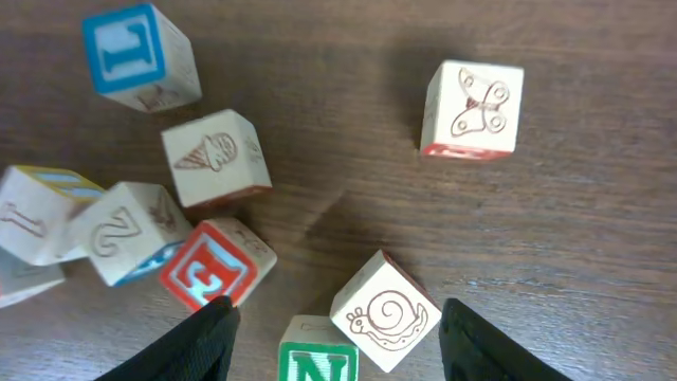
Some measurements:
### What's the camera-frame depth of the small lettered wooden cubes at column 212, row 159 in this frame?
5.1in

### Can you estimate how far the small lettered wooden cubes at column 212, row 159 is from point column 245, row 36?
2.8in

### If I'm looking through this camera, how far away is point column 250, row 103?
6.4in

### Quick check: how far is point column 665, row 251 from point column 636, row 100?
2.7in

